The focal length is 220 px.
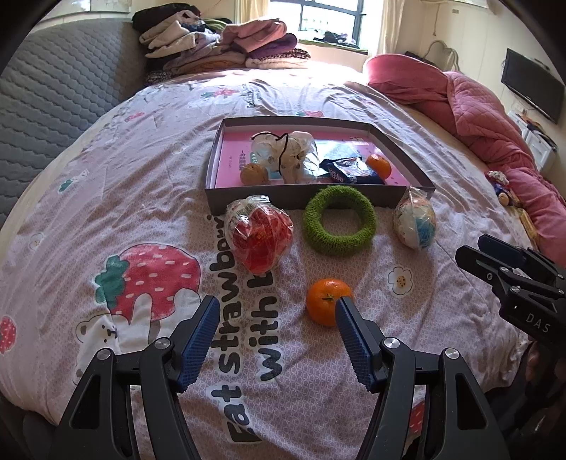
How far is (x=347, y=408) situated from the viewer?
0.122 metres

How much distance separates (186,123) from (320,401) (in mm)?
516

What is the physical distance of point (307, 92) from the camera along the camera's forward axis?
563mm

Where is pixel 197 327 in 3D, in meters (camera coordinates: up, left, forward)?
(-0.037, 0.036, 0.087)

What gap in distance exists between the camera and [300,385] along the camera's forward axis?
5.27 inches

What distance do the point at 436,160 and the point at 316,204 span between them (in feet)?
1.276

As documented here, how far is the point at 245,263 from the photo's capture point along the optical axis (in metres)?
0.168

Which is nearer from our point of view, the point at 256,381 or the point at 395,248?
the point at 256,381

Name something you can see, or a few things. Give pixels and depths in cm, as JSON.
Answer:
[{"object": "smooth tangerine", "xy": [327, 301], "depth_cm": 15.7}, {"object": "quilted bedspread", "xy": [106, 198], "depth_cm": 23.9}]

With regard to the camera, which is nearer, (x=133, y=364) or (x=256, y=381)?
(x=133, y=364)

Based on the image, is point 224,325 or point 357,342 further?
point 224,325

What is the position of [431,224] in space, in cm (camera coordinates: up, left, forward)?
(1.8, -15.7, 18.5)

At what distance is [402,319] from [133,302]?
247 millimetres

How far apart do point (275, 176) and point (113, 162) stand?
31.4 centimetres

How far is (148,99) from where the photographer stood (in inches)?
21.07

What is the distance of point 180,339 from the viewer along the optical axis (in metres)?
0.077

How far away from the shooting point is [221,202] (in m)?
0.222

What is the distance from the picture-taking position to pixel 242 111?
1.442ft
